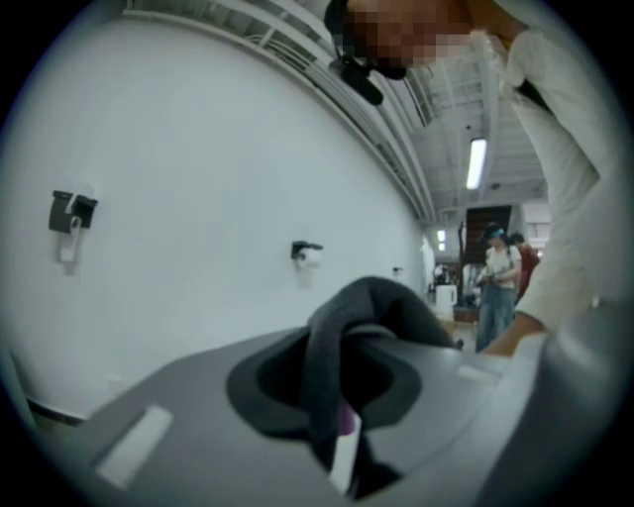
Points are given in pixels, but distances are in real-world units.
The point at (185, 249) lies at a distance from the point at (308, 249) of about 57.2 cm.
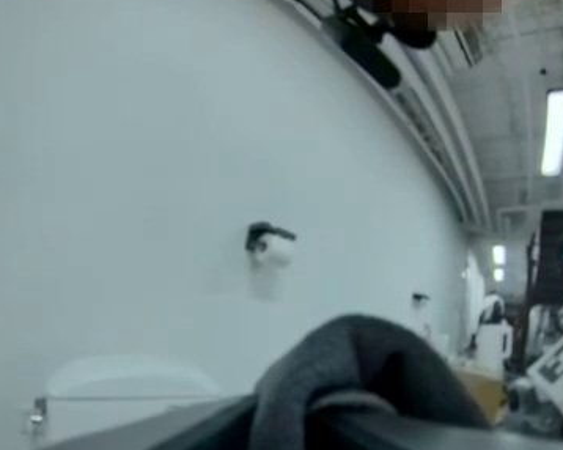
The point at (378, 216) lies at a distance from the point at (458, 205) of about 243.7 cm.
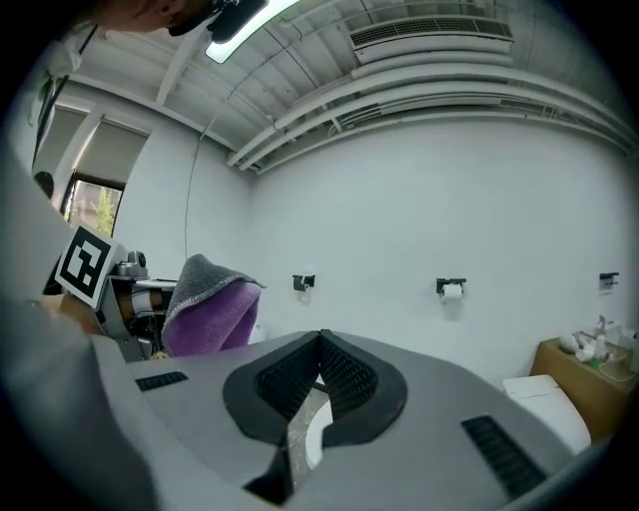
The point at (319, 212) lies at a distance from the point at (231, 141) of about 156.6 cm.
